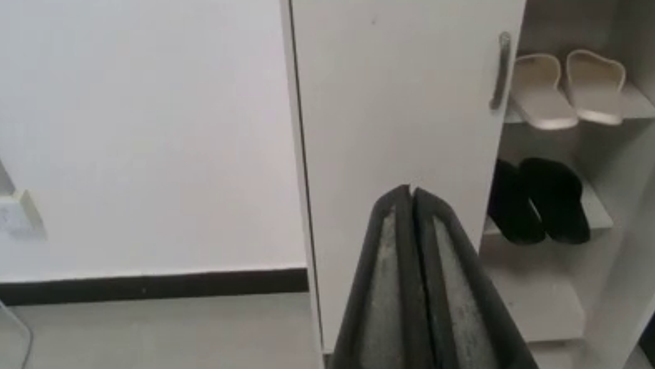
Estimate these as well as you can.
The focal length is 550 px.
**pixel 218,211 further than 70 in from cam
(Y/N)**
N

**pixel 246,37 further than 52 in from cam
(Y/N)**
N

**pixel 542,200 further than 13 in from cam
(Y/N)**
Y

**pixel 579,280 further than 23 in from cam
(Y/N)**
Y

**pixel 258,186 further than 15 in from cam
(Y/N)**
Y

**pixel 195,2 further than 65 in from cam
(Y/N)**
N

